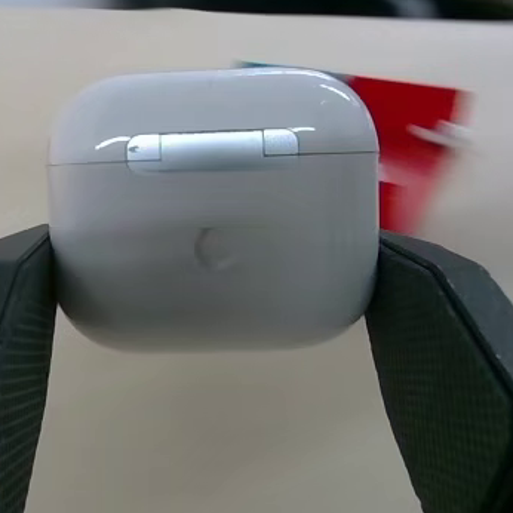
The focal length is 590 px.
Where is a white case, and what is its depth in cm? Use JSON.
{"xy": [215, 194], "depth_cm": 8.5}
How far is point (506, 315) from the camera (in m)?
0.07
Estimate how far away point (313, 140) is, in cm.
8.5
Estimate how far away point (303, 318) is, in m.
0.09
